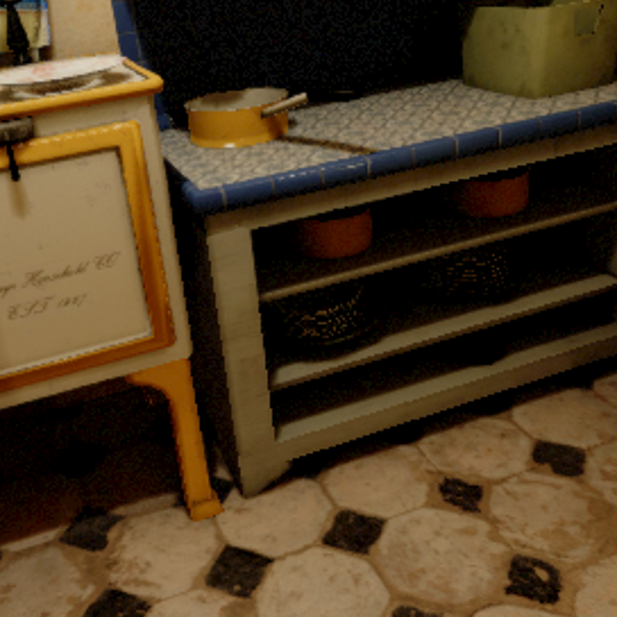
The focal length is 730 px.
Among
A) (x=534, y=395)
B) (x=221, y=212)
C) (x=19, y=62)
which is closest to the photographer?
(x=221, y=212)

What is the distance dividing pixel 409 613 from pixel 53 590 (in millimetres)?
765

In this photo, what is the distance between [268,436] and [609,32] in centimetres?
135

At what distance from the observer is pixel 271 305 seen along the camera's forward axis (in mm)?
1919

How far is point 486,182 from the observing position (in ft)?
6.40

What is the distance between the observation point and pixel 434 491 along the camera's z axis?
6.12ft

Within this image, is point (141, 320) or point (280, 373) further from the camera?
point (280, 373)

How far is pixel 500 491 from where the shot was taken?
1.86 m

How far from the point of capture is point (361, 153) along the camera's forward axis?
5.30 ft

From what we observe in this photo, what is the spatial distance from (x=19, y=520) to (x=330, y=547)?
779 mm

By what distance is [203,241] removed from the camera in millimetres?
1572

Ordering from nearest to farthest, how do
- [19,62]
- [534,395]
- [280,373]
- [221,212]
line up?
[221,212]
[19,62]
[280,373]
[534,395]

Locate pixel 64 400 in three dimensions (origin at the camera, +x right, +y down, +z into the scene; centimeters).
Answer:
(-77, 28, 225)

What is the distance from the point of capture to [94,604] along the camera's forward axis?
161cm

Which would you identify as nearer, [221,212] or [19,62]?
[221,212]

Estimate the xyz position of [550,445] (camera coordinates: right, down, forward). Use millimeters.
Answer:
(595, 330, 1988)

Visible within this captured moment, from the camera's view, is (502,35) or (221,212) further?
(502,35)

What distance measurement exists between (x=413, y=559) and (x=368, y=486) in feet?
0.78

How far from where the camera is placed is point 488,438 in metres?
2.02

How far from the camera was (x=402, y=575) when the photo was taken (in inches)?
65.0

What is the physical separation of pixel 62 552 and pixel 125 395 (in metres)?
0.63

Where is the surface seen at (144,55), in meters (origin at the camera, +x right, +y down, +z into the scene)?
(-0.46, -0.70, 1.90)

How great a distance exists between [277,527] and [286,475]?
178 millimetres
